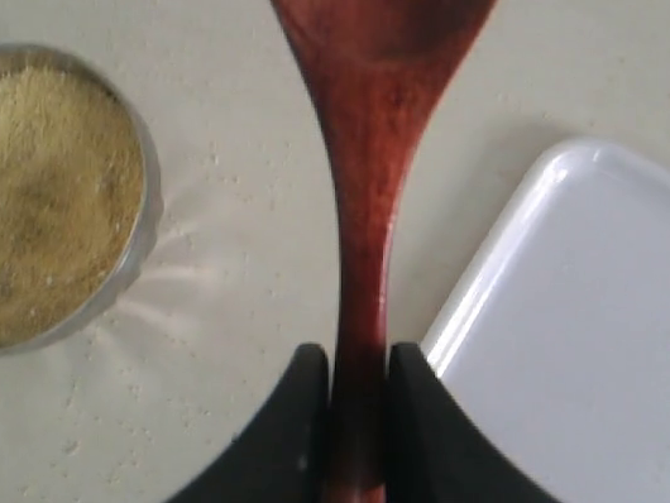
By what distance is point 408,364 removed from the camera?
0.349ft

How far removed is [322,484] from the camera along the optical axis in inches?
4.10

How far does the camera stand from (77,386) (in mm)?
330

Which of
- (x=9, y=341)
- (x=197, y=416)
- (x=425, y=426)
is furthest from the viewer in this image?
(x=197, y=416)

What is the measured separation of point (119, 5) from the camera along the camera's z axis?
0.36 meters

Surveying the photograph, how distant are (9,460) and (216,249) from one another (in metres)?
0.14

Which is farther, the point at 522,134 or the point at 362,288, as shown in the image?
the point at 522,134

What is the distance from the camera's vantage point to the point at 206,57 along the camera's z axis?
35.4 cm

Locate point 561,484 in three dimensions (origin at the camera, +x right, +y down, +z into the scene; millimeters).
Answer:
(106, 108, 294)

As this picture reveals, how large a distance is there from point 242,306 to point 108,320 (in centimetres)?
7.1

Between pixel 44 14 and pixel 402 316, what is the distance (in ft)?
0.90

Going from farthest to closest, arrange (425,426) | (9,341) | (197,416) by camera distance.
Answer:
(197,416) > (9,341) > (425,426)

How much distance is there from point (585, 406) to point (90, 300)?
23.0 cm

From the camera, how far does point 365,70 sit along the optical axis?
92mm

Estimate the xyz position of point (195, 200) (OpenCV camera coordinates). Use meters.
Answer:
(-0.075, -0.028, 0.340)

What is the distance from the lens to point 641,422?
29.4 centimetres

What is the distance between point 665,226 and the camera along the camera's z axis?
1.007ft

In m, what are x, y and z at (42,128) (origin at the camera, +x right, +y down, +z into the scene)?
(-0.142, -0.060, 0.310)

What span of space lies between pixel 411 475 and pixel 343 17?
0.07m

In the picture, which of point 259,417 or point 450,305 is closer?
point 259,417

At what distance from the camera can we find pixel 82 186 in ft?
1.00

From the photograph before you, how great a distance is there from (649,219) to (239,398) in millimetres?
224
